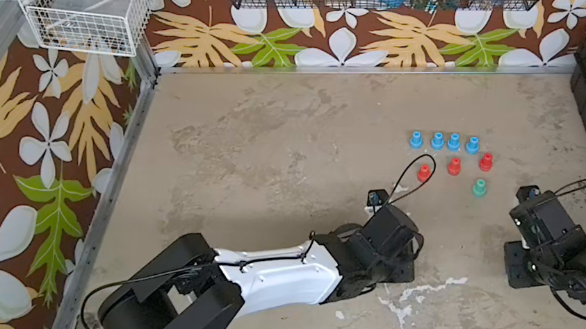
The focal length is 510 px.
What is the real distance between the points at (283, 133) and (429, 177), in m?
0.329
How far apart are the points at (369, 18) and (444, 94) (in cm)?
25.0
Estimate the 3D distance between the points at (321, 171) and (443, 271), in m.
0.313
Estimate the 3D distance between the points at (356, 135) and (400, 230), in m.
0.432
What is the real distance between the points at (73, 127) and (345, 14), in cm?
59.6
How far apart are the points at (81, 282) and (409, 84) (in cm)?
79.1
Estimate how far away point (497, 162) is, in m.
1.070
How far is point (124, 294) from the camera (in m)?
0.479
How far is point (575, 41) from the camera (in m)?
1.191
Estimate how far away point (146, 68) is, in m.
1.235
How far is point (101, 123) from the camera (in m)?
1.068
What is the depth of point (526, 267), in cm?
74.6
